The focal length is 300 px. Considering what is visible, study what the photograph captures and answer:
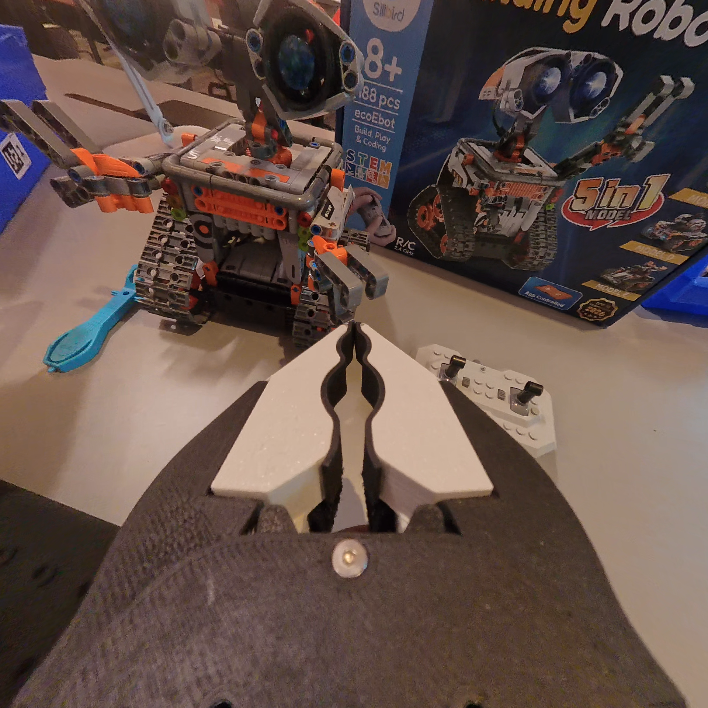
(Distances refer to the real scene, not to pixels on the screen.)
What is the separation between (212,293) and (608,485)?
0.318 meters

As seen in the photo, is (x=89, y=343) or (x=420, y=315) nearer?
(x=89, y=343)

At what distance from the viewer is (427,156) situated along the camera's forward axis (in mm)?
258

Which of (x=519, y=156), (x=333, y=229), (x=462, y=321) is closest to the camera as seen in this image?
(x=333, y=229)

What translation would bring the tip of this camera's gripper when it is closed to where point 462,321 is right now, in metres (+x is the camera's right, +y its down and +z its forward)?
(0.106, -0.017, 0.137)

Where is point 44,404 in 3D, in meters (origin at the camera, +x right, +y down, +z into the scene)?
(-0.198, 0.032, 0.190)

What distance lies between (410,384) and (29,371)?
26.1 cm

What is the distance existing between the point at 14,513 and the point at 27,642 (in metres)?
0.058

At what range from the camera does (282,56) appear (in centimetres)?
12.4

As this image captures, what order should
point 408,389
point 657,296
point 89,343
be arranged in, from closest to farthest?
1. point 408,389
2. point 89,343
3. point 657,296

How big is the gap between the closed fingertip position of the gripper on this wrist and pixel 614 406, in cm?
24.8

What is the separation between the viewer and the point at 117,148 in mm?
396

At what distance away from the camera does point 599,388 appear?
0.855ft

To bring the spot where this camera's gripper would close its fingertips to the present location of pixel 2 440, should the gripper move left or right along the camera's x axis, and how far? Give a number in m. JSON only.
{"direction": "left", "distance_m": 0.206}

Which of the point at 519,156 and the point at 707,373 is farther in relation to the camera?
the point at 707,373

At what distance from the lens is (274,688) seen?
3.7 centimetres

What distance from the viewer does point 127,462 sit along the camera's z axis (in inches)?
6.92

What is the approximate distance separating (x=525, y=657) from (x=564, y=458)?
222mm

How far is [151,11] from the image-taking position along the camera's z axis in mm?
126

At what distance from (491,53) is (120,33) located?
215 mm

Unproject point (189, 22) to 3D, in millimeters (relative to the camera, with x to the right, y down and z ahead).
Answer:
(-72, -146, 130)

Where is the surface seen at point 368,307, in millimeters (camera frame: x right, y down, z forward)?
(14, -44, 284)

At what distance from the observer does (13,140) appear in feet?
0.982

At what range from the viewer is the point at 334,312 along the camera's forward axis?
0.181 meters

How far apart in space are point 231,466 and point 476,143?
0.286 metres

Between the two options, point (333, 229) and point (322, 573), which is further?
point (333, 229)

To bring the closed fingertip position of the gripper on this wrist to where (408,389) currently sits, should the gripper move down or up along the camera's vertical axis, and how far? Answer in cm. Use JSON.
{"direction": "down", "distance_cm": 2.6}
